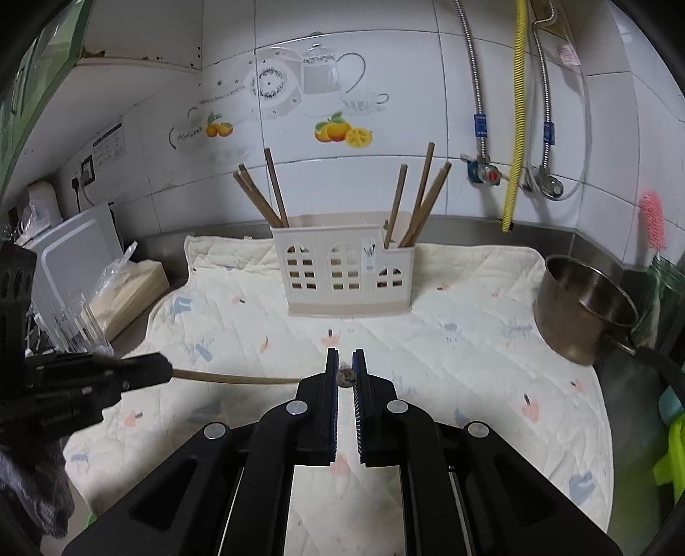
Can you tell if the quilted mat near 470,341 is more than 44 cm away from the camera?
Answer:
nope
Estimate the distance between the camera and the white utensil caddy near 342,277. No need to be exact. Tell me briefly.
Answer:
37 cm.
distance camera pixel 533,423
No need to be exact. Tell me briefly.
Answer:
About 20 cm.
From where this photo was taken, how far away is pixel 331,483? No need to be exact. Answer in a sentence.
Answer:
It's 19 cm away.
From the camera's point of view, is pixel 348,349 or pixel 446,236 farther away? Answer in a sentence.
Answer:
That would be pixel 446,236.
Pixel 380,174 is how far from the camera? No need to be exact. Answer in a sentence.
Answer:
It's roughly 43 cm from the lens.
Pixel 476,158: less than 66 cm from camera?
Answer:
yep
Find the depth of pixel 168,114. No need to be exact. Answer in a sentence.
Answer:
Its depth is about 38 cm.
